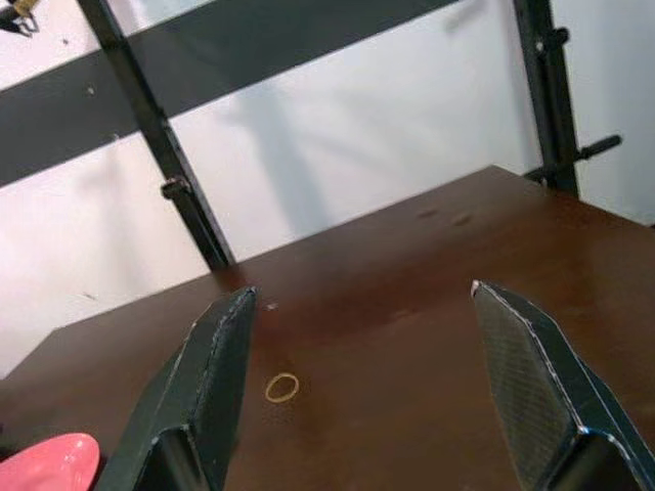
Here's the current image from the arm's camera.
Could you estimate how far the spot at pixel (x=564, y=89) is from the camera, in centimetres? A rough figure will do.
83 cm
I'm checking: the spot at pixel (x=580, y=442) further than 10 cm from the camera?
Nope
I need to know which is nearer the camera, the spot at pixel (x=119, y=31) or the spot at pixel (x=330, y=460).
The spot at pixel (x=330, y=460)
